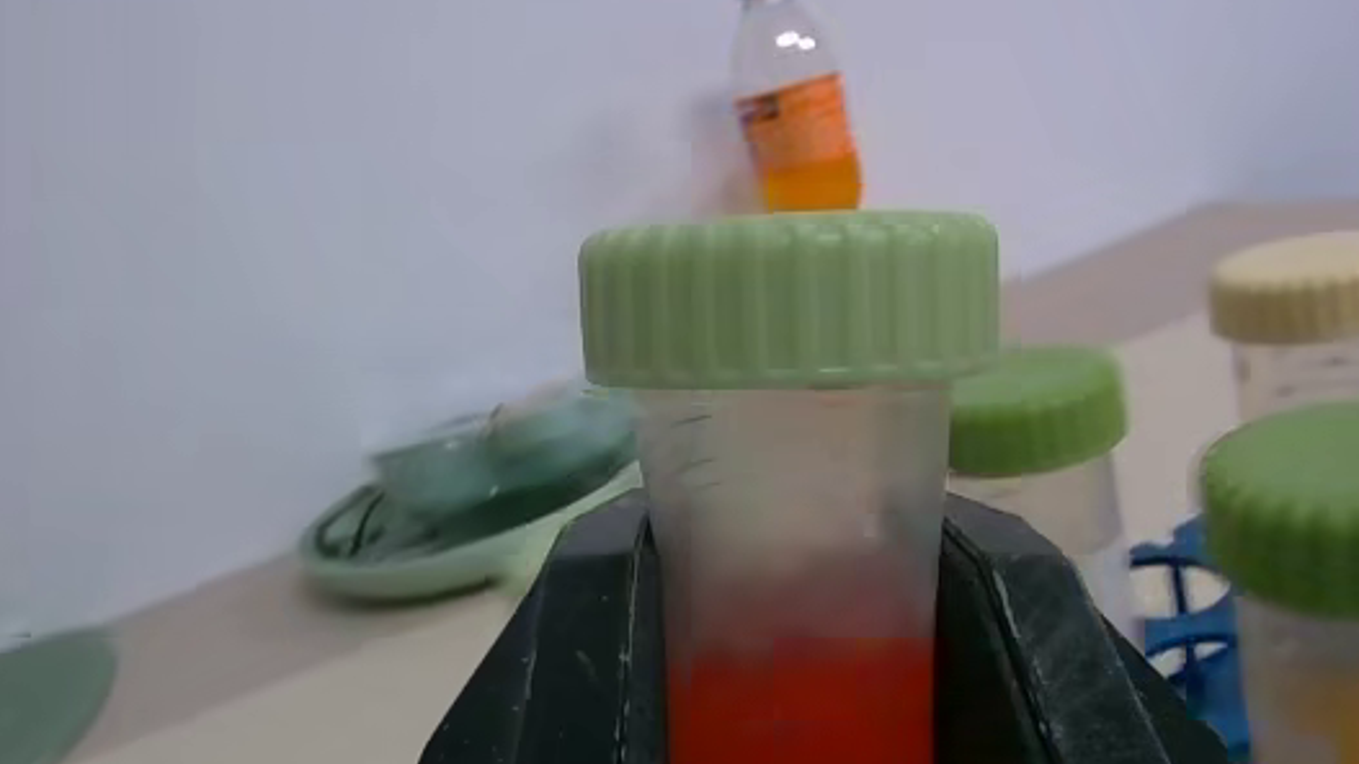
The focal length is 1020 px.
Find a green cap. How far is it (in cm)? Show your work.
Pixel: (798, 300)
Edge pixels: (581, 300), (996, 300)
Apparent span = 996 − 581 = 415 px
True span ≈ 3.1 cm
Depth = focal length × true span / apparent span = 1020 × 3.1 / 415 = 7.6 cm
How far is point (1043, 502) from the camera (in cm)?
16.2
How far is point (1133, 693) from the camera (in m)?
0.07
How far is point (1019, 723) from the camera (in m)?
0.07
